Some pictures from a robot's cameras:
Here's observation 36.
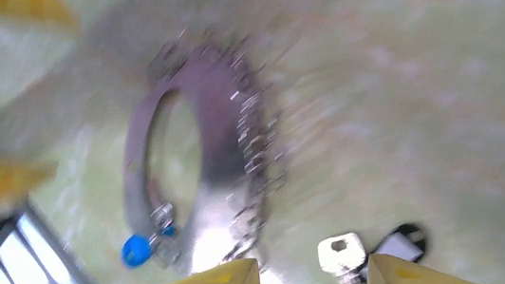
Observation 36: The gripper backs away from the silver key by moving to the left.
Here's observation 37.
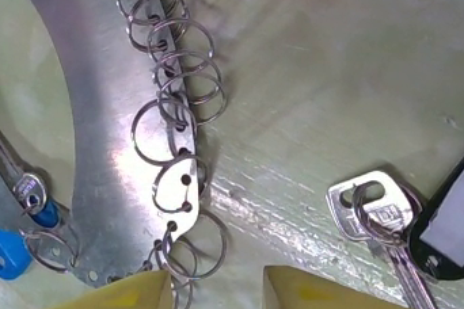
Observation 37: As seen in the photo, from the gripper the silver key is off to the left.
